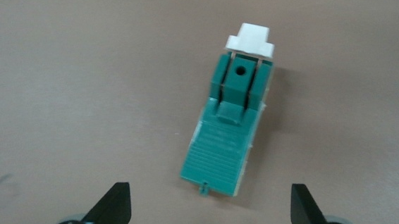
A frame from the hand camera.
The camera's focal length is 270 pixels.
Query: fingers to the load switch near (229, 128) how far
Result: 62 mm
